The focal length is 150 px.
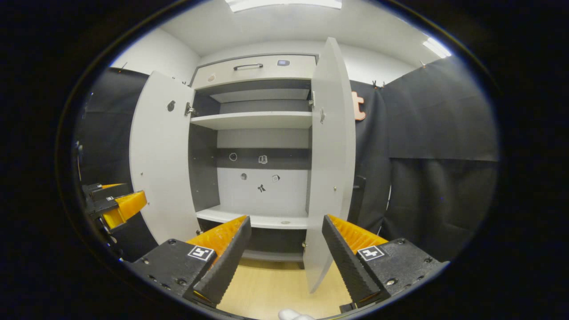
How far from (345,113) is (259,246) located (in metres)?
0.791

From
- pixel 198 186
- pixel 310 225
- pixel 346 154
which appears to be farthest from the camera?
pixel 198 186

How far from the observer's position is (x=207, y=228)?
0.568 metres

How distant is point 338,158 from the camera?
0.692 ft

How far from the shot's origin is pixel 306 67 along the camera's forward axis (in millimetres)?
419

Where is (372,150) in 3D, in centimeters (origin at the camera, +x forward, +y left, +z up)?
(97.2, -68.4, 11.2)

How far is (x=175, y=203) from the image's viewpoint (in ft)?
1.239

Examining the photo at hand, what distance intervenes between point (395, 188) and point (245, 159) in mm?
1163

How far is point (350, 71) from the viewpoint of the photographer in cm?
98.5

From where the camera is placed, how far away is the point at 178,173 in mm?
411

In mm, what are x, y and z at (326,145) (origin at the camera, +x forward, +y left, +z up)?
(285, -84, 42)

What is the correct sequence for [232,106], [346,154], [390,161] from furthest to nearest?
[390,161]
[232,106]
[346,154]

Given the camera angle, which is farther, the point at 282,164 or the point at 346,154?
the point at 282,164

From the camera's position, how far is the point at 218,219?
497 millimetres

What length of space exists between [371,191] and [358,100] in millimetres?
858

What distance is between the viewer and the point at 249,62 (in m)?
0.423

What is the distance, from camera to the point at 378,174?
0.973 meters

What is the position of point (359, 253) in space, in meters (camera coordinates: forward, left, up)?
(0.065, -0.048, -0.065)

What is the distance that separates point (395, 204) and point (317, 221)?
100.2 centimetres

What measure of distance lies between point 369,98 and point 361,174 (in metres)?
0.752

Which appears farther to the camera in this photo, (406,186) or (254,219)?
(406,186)

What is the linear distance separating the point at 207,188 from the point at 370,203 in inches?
46.97
